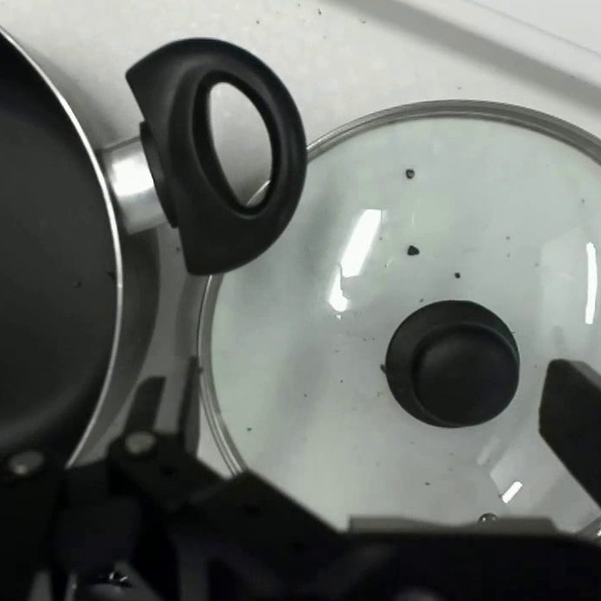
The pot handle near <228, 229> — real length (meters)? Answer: 0.080 meters
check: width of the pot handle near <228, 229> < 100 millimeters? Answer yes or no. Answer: yes
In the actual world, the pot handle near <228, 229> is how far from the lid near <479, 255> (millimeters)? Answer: 162 millimeters
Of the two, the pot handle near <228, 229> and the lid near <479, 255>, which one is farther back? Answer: the lid
